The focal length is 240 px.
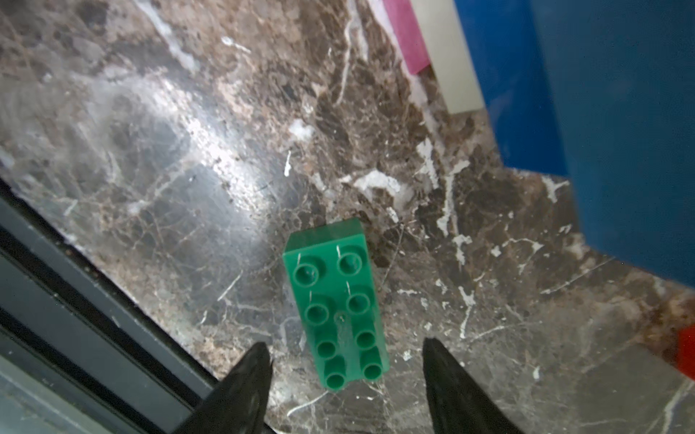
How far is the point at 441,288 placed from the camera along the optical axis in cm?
12.2

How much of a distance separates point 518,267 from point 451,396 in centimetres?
7.9

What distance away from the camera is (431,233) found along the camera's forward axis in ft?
0.371

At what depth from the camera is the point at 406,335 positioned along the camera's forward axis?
0.128m

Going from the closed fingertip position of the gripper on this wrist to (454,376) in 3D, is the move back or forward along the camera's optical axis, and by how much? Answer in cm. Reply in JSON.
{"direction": "back", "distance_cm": 2.1}

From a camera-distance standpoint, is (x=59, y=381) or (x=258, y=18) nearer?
(x=258, y=18)

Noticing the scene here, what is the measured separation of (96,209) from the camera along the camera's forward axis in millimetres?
98

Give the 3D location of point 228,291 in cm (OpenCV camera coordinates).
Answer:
(-5.4, 3.2, 11.3)

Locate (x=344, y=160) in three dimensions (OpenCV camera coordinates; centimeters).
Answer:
(-0.1, -2.2, 10.1)

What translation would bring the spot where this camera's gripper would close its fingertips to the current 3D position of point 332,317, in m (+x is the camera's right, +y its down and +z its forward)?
(-0.006, -0.013, 0.002)

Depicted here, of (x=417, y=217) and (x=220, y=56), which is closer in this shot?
(x=220, y=56)

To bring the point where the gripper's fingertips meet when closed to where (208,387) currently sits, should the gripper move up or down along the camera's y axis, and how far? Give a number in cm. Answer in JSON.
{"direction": "down", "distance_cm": 3.1}

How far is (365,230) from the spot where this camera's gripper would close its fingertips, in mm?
48

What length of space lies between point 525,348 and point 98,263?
0.710ft

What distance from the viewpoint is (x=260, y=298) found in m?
0.115

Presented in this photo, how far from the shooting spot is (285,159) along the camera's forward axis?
0.323ft

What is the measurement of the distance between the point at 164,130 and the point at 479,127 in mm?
125

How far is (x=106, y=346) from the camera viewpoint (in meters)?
0.113

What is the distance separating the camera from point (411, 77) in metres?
0.094

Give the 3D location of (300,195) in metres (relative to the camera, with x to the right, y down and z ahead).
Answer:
(-0.019, -0.008, 0.103)

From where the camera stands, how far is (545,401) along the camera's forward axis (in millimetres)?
152

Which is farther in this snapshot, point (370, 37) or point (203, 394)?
point (203, 394)

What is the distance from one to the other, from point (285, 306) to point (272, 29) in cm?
10.6

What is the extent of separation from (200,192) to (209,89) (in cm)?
3.7

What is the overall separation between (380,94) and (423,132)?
2.3 centimetres
